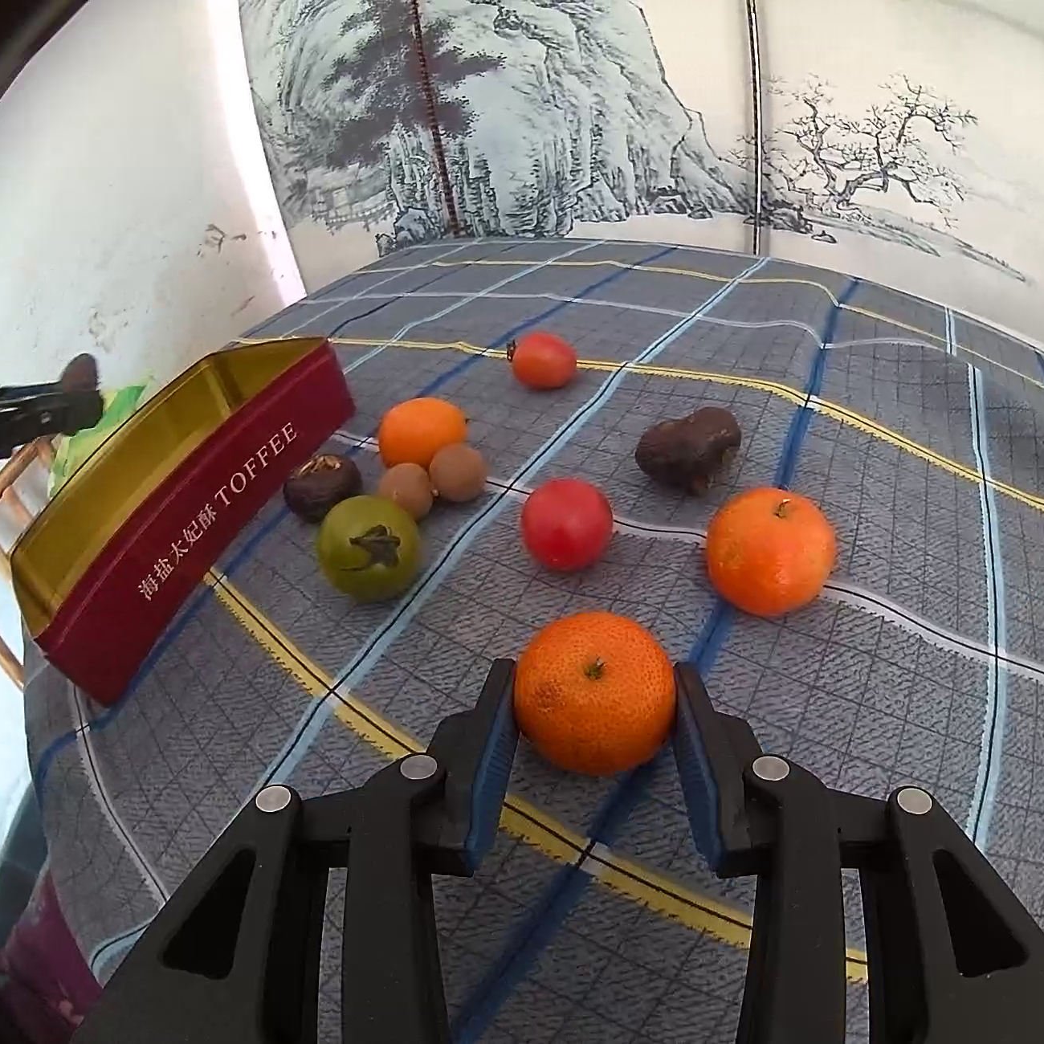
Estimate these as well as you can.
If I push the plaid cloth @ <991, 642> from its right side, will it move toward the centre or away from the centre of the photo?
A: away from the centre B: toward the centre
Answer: B
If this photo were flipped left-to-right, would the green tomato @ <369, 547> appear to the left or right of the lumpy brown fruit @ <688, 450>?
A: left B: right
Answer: B
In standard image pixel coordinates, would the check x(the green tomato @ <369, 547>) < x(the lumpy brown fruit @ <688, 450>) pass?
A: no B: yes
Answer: B
